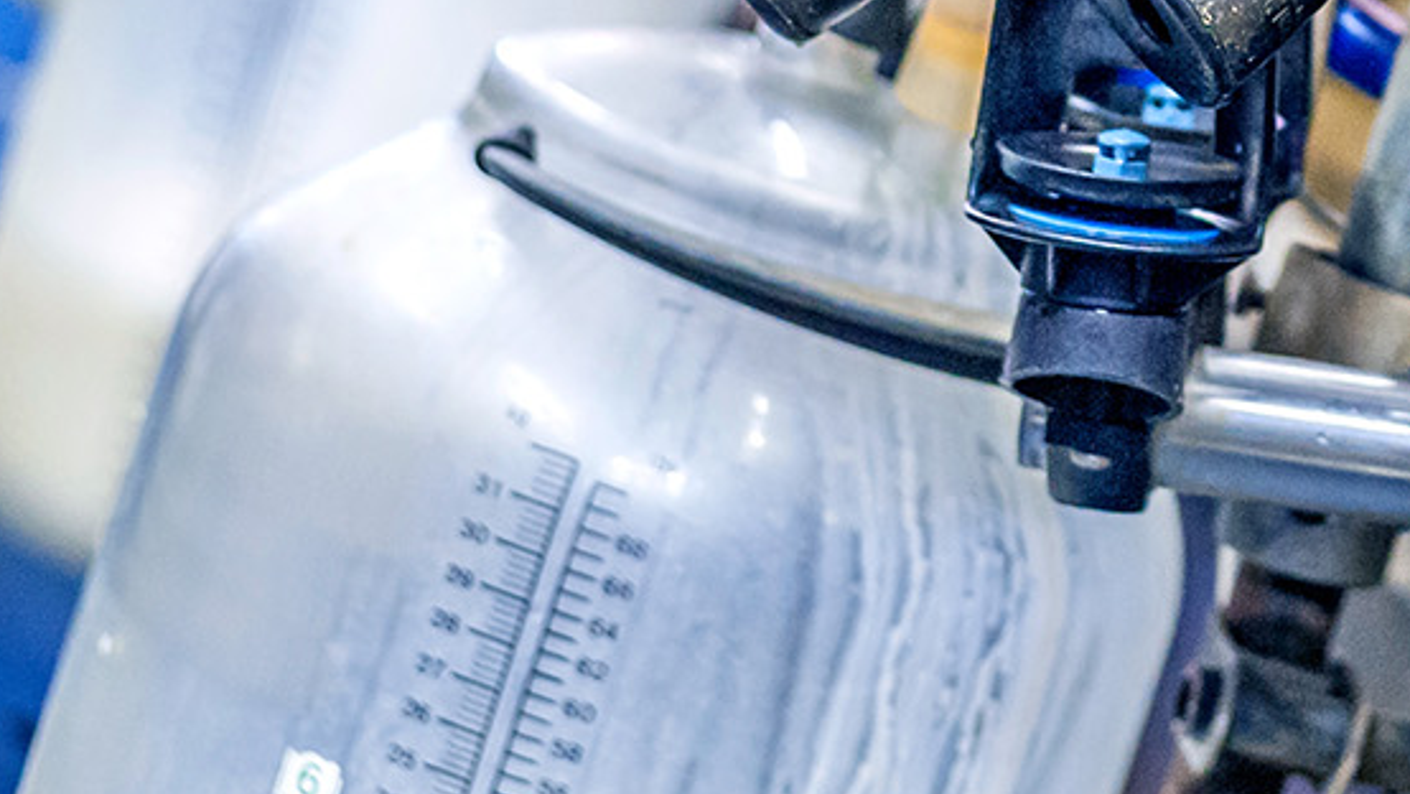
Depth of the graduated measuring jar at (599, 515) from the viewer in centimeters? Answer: 111.9 cm
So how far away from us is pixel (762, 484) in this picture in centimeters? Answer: 112.9 cm
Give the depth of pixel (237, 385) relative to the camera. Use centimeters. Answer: 119.0 cm
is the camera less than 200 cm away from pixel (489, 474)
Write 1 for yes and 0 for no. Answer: 1
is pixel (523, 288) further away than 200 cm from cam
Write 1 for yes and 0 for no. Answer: 0
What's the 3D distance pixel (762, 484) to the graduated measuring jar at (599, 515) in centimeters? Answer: 4.0 cm
